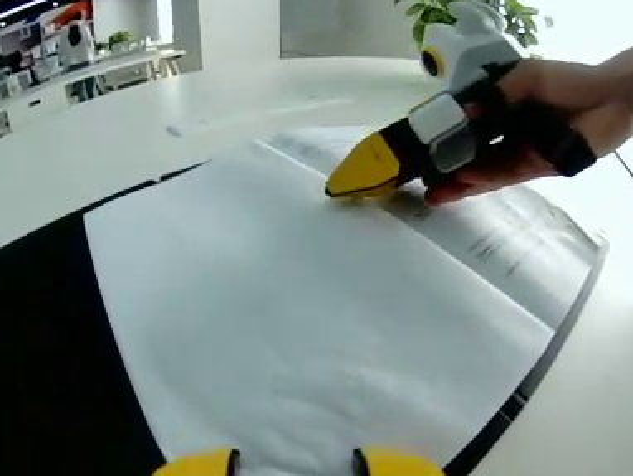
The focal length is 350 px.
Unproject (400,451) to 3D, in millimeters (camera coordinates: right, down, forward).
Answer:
(34, 80, 113)

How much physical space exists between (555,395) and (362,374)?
0.106 metres

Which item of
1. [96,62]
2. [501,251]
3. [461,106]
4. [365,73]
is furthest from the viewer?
[96,62]

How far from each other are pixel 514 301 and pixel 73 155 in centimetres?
51.4

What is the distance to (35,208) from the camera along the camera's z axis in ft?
0.891

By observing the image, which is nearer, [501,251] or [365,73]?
[501,251]

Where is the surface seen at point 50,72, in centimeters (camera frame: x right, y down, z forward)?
(-325.2, -227.9, 310.5)

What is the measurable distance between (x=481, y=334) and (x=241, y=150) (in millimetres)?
266

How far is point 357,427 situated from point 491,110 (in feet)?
0.633

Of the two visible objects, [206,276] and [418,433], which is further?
[206,276]

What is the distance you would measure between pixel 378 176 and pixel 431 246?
2.13 inches

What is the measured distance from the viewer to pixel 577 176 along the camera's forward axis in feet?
1.296

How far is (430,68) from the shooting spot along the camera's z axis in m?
0.246

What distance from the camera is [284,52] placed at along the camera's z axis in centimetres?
336.8

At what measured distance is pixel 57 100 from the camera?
1583 millimetres

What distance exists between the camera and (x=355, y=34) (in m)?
2.720

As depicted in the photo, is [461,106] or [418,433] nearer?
[418,433]

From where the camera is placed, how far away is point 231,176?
0.940ft

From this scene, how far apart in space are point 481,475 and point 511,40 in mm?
271

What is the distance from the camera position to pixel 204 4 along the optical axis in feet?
7.031

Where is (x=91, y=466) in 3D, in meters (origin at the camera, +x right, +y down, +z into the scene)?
(-0.092, 0.090, 0.097)

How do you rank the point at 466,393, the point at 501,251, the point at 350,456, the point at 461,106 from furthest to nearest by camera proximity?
the point at 501,251 → the point at 461,106 → the point at 466,393 → the point at 350,456

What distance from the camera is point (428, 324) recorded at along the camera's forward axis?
0.163 m
